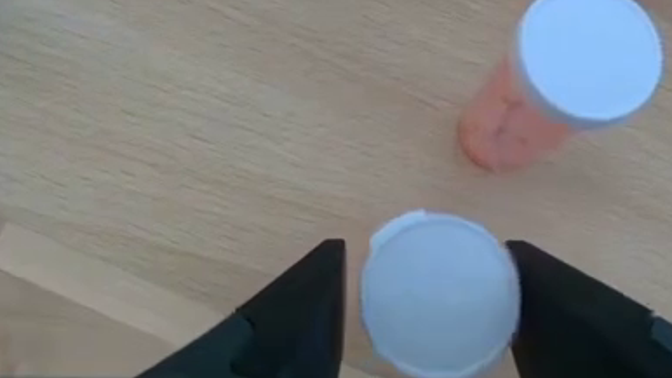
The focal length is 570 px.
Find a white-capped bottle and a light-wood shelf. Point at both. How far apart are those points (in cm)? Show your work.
White-capped bottle: pixel (441, 297), depth: about 9.4 cm
Light-wood shelf: pixel (216, 103), depth: about 15.7 cm
Gap in the image plane: about 6.7 cm
Depth gap = 15.7 - 9.4 = 6.3 cm
Straight-line distance = sqrt(gap in the image plane^2 + depth gap^2) = sqrt(6.7^2 + 6.3^2) = 9.2 cm
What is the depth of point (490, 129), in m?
0.140
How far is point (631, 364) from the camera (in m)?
0.063
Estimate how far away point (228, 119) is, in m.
0.157
